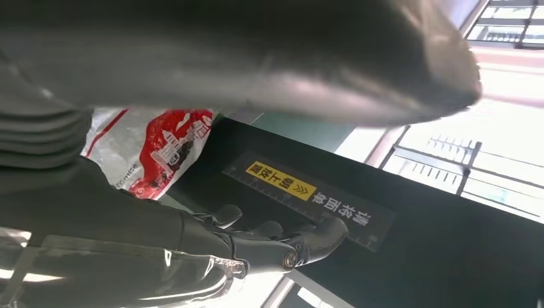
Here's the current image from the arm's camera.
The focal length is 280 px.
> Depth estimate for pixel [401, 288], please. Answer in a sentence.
I'd say 16.3 centimeters.
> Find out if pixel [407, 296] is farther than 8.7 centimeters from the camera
yes
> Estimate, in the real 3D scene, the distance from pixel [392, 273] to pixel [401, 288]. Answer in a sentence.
My estimate is 0.9 centimeters.
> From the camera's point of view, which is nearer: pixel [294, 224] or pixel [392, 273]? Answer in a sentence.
Pixel [392, 273] is closer.
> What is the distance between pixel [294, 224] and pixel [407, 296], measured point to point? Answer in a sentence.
It comes to 8.4 centimeters.
